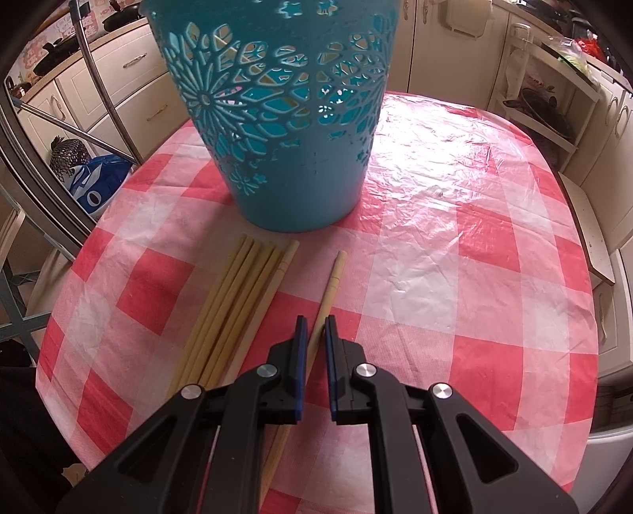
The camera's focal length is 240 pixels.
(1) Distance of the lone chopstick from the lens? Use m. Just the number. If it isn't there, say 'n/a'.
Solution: 0.139
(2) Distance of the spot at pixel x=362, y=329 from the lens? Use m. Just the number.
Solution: 0.126
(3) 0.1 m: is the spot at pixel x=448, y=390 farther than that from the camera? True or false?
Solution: false
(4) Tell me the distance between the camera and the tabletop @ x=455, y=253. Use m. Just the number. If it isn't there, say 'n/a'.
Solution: 0.144
